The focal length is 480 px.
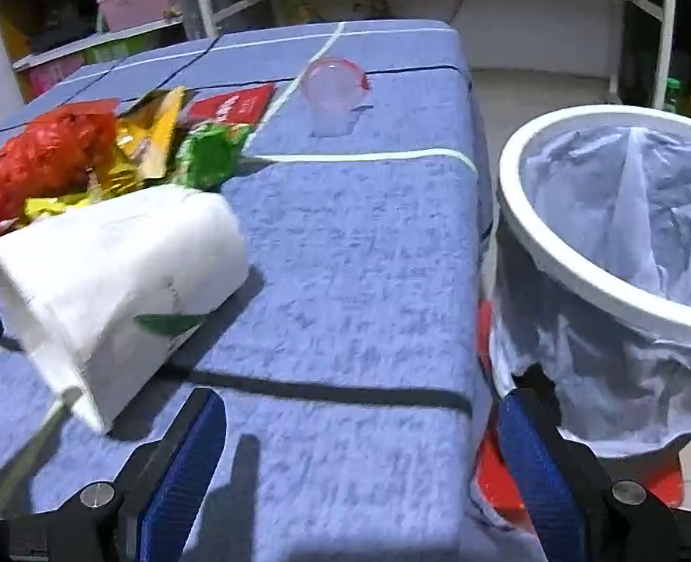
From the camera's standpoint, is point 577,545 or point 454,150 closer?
point 577,545

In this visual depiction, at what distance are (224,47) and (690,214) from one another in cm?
53.2

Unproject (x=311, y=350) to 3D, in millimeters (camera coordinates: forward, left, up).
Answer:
(165, 12, -24)

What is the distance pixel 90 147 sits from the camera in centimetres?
23.6

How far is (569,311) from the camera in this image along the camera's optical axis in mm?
226

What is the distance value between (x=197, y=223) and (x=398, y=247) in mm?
84

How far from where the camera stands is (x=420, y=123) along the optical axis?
0.287 m

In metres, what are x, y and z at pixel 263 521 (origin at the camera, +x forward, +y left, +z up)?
(0.120, 0.023, -0.066)

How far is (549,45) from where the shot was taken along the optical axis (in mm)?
1169

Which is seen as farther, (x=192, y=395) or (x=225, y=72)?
(x=225, y=72)

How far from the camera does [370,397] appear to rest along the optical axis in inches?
5.81

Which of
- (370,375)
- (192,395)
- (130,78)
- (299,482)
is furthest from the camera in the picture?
(130,78)

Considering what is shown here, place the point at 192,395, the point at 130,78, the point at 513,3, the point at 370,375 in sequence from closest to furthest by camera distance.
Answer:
the point at 192,395 → the point at 370,375 → the point at 130,78 → the point at 513,3

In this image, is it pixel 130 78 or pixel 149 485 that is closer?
pixel 149 485

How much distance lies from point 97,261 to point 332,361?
0.083m

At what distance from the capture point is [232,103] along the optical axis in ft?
1.164

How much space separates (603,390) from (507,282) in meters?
0.095

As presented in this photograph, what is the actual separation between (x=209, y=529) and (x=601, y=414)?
0.228m

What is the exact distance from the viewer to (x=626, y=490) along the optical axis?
7.0cm

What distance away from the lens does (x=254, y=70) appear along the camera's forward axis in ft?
1.402

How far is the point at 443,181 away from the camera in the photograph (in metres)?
0.233

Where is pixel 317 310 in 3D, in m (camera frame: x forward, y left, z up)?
(0.180, 0.010, -0.011)

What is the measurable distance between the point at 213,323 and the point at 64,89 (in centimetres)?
57.5
